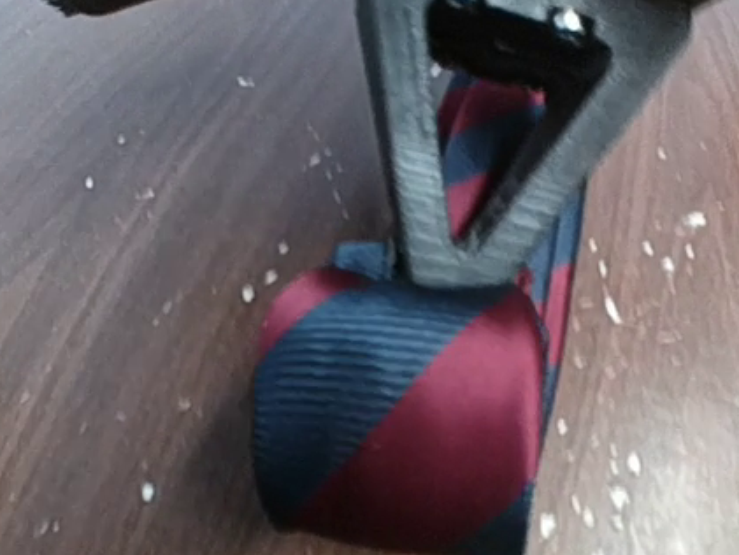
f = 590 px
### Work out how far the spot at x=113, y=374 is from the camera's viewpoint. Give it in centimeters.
It's roughly 13.4 cm from the lens.

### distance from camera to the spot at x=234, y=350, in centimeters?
Around 13.7 cm.

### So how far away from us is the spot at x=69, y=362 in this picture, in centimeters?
13.7 cm, roughly.

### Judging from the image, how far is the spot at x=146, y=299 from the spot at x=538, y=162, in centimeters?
It comes to 10.2 cm.

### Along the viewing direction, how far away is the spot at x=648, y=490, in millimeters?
The depth is 110 mm.

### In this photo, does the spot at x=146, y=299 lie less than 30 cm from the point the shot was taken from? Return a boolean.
True

